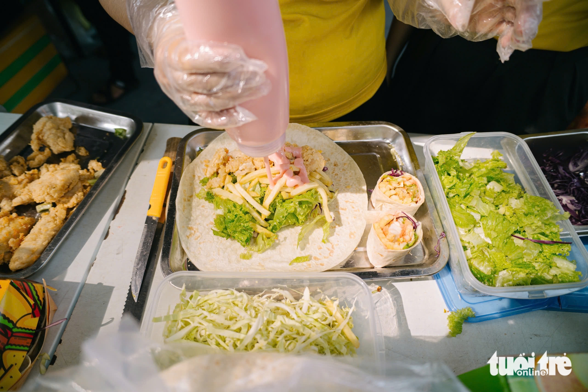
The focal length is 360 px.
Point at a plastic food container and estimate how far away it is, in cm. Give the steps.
Pixel: (271, 281)
Endpoints: (158, 288), (373, 306)
Apparent span = sqrt((373 - 158)**2 + (306 - 288)**2) = 216 px
Actual span ~ 24.0 cm
Depth = focal length * actual span / apparent span = 360 * 24.0 / 216 = 40.0 cm
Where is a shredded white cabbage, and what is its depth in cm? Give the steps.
Pixel: (262, 322)
Endpoints: (154, 317), (352, 326)
Apparent span = sqrt((352 - 154)**2 + (326 - 317)**2) = 198 px
Actual span ~ 20.6 cm
Depth = focal length * actual span / apparent span = 360 * 20.6 / 198 = 37.5 cm
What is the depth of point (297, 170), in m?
0.494
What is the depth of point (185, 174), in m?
0.507
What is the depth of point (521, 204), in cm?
46.3
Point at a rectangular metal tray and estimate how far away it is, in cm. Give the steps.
Pixel: (370, 161)
Endpoints: (170, 189), (429, 199)
Apparent span = sqrt((429 - 170)**2 + (199 - 189)**2) = 259 px
Actual span ~ 38.8 cm
Depth = focal length * actual span / apparent span = 360 * 38.8 / 259 = 53.9 cm
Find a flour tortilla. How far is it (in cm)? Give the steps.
Pixel: (287, 236)
Endpoints: (177, 229), (366, 202)
Apparent span = sqrt((366 - 177)**2 + (229 - 202)**2) = 191 px
Actual span ~ 25.6 cm
Depth = focal length * actual span / apparent span = 360 * 25.6 / 191 = 48.3 cm
